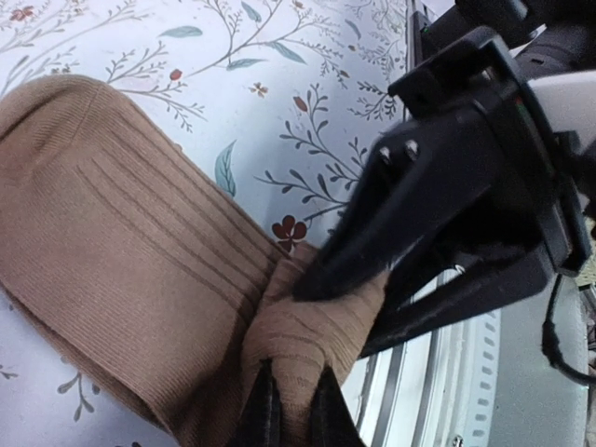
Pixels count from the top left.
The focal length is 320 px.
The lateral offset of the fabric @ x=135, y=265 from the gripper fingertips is 0.050 m left.
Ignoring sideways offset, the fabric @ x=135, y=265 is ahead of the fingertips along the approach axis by 0.012 m.
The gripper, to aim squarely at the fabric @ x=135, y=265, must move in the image up.
